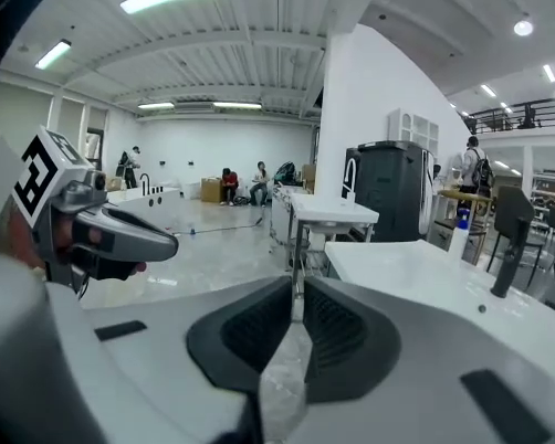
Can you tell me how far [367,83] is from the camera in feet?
6.172

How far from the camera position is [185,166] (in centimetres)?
486.8

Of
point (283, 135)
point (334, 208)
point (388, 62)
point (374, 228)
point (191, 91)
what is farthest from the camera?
point (283, 135)

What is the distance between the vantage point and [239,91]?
3.097 meters

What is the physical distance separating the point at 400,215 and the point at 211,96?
4.912 meters

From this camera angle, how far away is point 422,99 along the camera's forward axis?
1896 mm

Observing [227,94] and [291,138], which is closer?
[227,94]

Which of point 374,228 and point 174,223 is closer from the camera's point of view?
point 374,228

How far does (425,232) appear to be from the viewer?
121.7 cm

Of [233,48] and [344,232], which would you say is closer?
[344,232]

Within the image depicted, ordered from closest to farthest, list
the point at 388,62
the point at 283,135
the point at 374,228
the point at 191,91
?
the point at 374,228
the point at 388,62
the point at 191,91
the point at 283,135

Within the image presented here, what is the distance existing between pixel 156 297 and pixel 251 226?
1932 mm

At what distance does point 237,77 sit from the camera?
107.42 inches

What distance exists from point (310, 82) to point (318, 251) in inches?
120.83

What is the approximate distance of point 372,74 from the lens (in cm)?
182.8

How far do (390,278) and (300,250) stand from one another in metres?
0.647

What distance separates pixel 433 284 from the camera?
27.4 centimetres

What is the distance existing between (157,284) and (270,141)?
14.656ft

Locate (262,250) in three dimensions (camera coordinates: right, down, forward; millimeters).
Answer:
(-191, 360, 2148)

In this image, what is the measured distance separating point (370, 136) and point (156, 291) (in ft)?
10.807

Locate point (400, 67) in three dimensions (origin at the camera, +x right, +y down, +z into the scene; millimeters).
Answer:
(2191, -2751, 1749)

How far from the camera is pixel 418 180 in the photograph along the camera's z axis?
3.543ft

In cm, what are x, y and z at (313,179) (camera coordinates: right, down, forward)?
(55.6, -66.0, 249.7)
